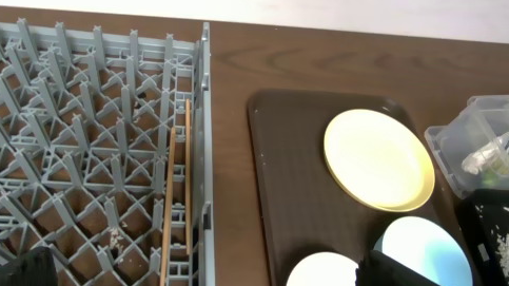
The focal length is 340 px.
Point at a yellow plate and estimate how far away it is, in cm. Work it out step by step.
Position in the image: (379, 165)
Edges: (335, 118), (420, 204)
Size in pixels = √((420 - 335)² + (204 - 118)²) = 121 px
Physical size ≈ 18.2 cm
Distance = focal length × physical size / size in pixels = 340 × 18.2 / 121 = 51.1 cm
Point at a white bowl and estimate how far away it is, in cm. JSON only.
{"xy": [414, 241], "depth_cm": 45.8}
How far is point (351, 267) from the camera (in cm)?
41.6
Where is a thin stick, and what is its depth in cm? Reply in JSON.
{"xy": [171, 149], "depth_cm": 49.3}
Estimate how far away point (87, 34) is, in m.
0.57
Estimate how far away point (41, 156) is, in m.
0.47
